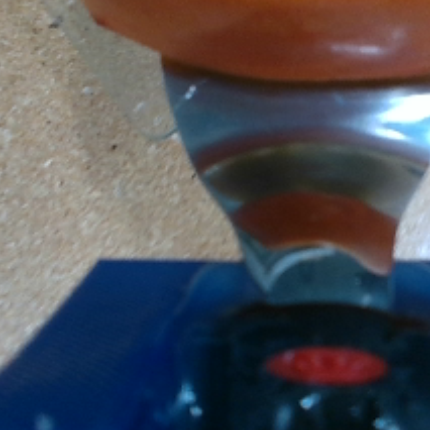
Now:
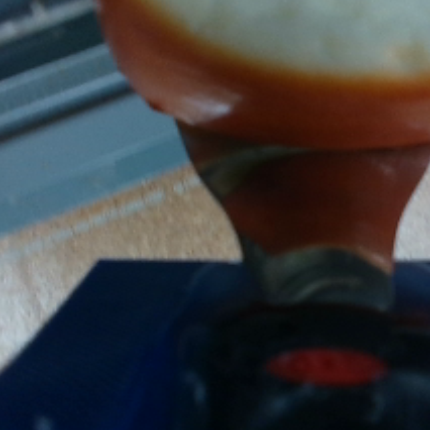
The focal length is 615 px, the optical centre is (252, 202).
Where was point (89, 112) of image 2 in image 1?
out of view
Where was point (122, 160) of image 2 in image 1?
out of view
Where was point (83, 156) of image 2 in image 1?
out of view
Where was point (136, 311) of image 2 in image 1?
on the gripper
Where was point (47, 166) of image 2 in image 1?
out of view
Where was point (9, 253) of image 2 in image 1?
out of view
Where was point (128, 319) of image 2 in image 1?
on the gripper
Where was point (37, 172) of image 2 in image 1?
out of view
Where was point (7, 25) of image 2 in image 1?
out of view
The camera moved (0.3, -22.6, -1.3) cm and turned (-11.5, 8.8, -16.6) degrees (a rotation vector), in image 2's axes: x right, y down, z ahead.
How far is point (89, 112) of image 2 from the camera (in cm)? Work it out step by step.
In image 1: out of view, so can't triangulate
Depth by eye ≈ 16.1 cm
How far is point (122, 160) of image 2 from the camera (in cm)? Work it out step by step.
In image 1: out of view, so can't triangulate
Depth by eye ≈ 16.8 cm
